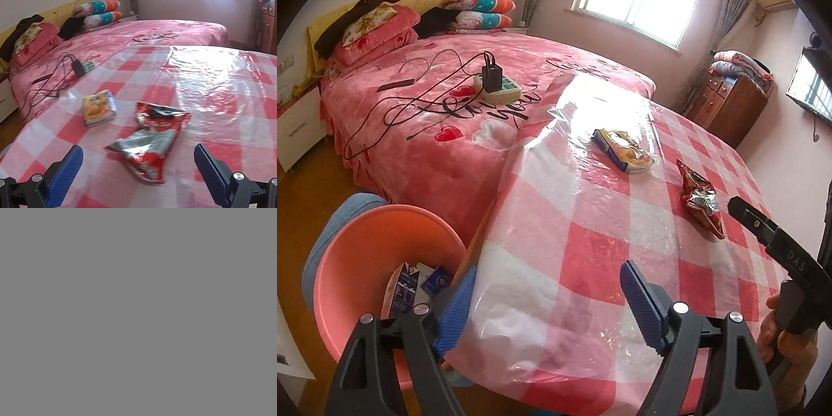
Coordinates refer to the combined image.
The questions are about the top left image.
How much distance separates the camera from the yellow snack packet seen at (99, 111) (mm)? 232
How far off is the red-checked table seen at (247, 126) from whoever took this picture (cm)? 17.2
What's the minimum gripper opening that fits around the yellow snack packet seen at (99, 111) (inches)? 2.3
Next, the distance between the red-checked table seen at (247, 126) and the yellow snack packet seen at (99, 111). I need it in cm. 22.9
